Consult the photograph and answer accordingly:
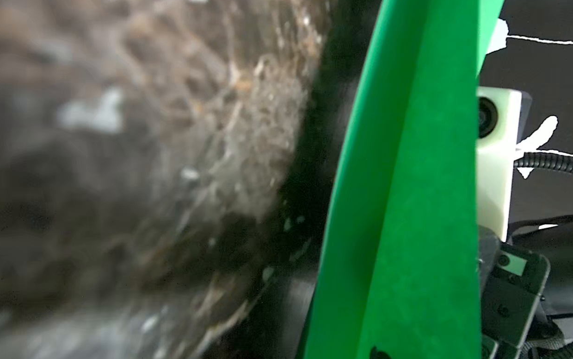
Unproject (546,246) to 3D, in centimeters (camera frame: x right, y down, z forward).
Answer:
(16.6, 4.0, 18.2)

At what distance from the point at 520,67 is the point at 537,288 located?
2.055 feet

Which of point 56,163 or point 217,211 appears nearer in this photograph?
point 56,163

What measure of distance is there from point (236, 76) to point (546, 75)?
745 millimetres

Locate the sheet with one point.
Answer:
(408, 208)

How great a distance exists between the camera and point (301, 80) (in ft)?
0.23

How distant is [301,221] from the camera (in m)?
0.09

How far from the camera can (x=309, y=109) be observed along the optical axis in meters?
0.08

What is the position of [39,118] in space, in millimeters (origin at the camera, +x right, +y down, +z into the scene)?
(-21, -5, 29)

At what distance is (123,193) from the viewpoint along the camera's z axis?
0.04 meters

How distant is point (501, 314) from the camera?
13.1 cm

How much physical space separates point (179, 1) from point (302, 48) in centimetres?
3.1

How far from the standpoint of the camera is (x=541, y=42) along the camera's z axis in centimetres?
56.9

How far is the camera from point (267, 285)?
81mm

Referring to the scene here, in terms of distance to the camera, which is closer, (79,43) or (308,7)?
(79,43)

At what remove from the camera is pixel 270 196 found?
7.1cm

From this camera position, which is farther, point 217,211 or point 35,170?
point 217,211

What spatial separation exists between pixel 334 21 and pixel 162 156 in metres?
0.05
